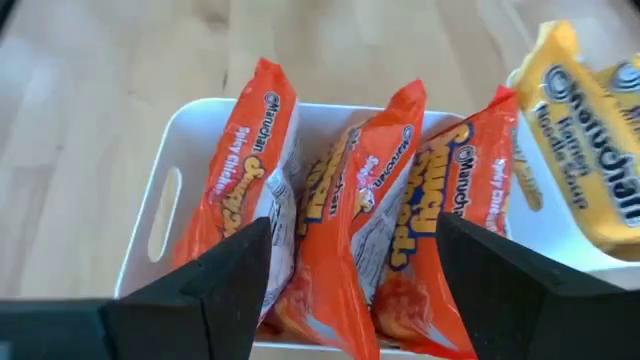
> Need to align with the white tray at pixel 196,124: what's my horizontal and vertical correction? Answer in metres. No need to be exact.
left by 0.09 and up by 0.02
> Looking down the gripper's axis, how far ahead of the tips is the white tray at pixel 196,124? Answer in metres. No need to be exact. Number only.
0.11
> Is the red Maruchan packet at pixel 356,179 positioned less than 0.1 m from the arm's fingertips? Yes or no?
yes
